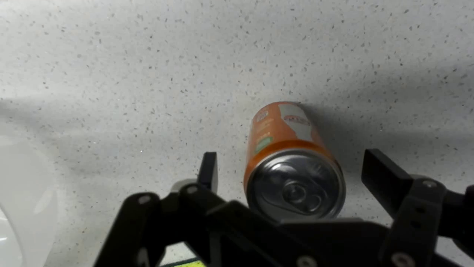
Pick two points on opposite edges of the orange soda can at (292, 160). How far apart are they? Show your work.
Actual span ≈ 4.6 cm
Edge pixels: (246, 165), (334, 157)
Apparent span = sqrt((334 - 246)^2 + (165 - 157)^2) = 88 px
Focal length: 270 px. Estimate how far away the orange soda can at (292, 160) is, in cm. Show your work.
Depth = focal length * actual span / apparent span = 270 * 4.6 / 88 = 14.1 cm
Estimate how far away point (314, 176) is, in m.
0.14
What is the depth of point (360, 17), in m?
0.21
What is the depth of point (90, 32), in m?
0.23
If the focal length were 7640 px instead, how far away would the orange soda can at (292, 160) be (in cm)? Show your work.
Depth = focal length * actual span / apparent span = 7640 * 4.6 / 88 = 399.4 cm
